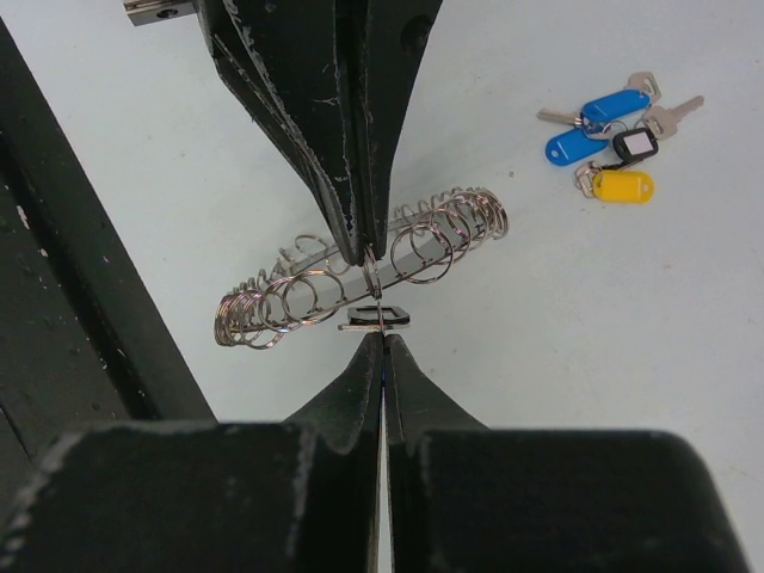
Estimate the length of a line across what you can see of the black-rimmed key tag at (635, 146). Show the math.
Real size ≈ 2.2 cm
Opposite edges: (630, 130), (640, 160)
Apparent size = √((640 - 630)² + (160 - 130)²) = 32 px
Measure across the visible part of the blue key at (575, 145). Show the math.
Real size ≈ 2.1 cm
Opposite edges: (569, 130), (581, 158)
Apparent size = √((581 - 569)² + (158 - 130)²) = 30 px
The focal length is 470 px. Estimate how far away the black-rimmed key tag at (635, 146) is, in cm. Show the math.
Distance = focal length × real size / apparent size = 470 × 2.2 / 32 = 32.3 cm
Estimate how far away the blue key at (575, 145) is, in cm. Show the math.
Distance = focal length × real size / apparent size = 470 × 2.1 / 30 = 32.9 cm
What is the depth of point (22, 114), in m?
0.285
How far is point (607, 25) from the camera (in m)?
0.333
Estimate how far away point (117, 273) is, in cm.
29.0
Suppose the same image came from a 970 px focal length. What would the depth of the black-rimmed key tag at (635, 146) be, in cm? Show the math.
Distance = focal length × real size / apparent size = 970 × 2.2 / 32 = 66.7 cm
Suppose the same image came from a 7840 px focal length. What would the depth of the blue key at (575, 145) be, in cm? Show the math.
Distance = focal length × real size / apparent size = 7840 × 2.1 / 30 = 548.8 cm
